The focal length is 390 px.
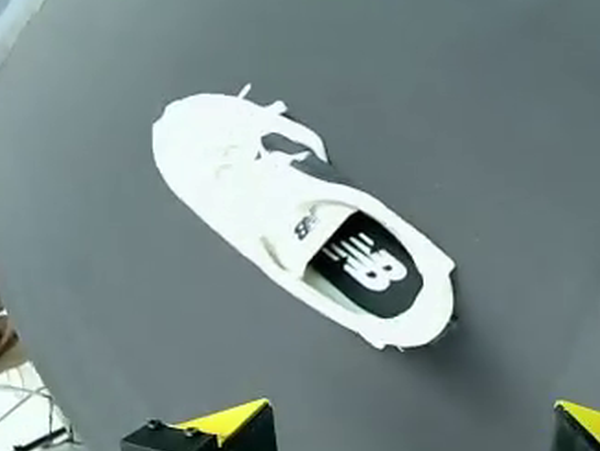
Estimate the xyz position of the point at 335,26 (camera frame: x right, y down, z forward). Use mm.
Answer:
(23, -192, 340)

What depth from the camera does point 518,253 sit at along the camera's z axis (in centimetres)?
27.6

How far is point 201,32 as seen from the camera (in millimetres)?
383

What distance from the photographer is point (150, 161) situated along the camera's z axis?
38.0 centimetres

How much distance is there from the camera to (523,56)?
0.949ft

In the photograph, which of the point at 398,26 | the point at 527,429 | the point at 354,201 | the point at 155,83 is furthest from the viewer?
the point at 155,83

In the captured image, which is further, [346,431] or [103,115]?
[103,115]

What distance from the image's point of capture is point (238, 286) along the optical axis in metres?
0.338

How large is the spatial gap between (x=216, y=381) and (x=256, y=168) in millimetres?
202

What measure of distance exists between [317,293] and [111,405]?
12.24 inches

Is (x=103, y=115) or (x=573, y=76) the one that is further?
(x=103, y=115)

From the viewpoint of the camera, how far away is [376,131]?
1.043 feet

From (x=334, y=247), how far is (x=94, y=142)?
326 millimetres

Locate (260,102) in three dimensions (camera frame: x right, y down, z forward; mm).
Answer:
(-42, -114, 351)

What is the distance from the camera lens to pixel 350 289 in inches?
10.70

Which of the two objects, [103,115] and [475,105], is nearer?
[475,105]

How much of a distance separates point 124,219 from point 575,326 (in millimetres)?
444

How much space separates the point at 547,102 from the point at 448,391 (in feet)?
0.888

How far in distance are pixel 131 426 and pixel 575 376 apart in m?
0.455

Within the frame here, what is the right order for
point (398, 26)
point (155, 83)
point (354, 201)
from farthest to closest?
point (155, 83) → point (398, 26) → point (354, 201)

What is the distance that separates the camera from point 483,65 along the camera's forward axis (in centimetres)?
29.9

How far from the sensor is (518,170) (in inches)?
11.10

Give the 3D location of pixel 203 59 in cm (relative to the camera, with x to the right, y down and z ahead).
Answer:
(-11.1, -17.2, 37.7)
